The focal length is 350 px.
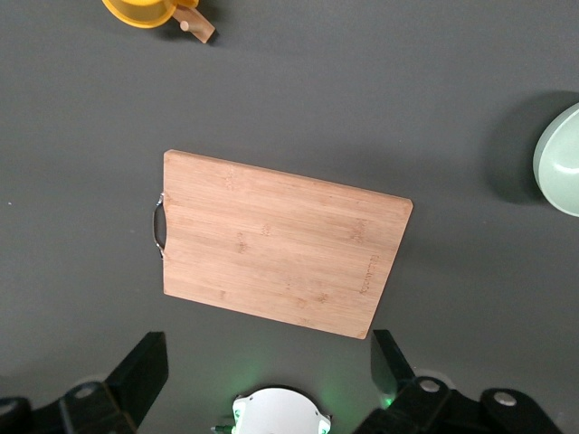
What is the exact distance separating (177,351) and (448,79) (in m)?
0.602

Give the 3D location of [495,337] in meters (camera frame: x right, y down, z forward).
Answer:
(0.310, 0.179, 0.531)

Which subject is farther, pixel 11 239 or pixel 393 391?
pixel 11 239

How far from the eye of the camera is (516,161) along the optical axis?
0.420 m

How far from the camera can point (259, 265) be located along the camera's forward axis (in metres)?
0.515

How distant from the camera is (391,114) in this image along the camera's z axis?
0.416 metres

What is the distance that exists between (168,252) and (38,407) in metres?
0.577

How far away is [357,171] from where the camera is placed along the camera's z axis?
45.0 cm

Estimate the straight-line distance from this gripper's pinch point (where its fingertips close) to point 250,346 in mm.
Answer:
471

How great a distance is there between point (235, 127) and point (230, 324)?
32.6 cm

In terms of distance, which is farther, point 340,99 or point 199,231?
point 199,231

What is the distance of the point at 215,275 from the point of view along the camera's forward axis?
534mm

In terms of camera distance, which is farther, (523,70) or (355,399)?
(355,399)

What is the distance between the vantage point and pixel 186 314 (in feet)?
1.943

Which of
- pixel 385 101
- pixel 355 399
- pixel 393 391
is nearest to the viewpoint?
pixel 393 391

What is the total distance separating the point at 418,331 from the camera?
543mm

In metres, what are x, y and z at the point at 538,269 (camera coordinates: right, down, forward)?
(0.337, 0.067, 0.475)

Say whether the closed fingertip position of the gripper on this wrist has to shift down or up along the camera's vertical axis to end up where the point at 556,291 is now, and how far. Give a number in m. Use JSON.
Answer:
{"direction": "down", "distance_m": 0.037}

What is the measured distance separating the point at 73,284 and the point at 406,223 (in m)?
0.554

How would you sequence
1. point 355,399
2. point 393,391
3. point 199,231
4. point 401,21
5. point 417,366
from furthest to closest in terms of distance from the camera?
1. point 355,399
2. point 417,366
3. point 199,231
4. point 401,21
5. point 393,391

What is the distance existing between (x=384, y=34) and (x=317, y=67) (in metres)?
0.079

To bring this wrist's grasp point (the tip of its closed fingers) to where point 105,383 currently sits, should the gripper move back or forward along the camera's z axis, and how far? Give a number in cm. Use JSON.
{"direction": "back", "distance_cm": 4.7}

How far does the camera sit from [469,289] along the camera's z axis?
50.2cm

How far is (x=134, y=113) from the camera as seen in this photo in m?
0.456

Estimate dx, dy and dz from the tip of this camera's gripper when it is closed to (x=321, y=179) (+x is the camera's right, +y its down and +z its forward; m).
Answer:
(0.049, -0.116, 0.296)

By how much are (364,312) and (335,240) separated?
0.431 feet

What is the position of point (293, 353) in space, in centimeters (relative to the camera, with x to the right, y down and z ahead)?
(0.2, 22.6, 59.7)
